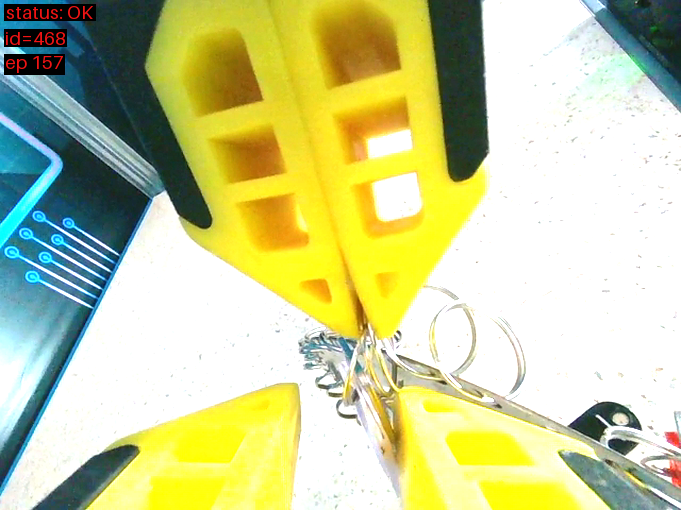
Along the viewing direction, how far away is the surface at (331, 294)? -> ~74 mm
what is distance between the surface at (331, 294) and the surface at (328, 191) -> ~20 mm
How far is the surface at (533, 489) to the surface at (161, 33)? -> ~80 mm
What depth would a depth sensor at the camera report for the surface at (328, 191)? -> ~64 mm
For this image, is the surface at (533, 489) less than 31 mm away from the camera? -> nope
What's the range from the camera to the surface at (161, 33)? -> ~54 mm
